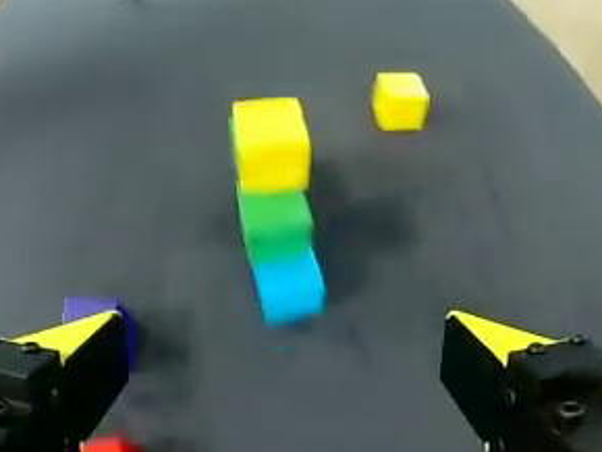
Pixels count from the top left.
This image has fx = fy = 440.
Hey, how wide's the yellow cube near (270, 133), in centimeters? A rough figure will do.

About 3 centimeters, judging by the image.

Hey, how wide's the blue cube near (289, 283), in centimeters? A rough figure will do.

About 3 centimeters, judging by the image.

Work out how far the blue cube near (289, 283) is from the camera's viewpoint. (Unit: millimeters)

Roughly 205 millimeters.

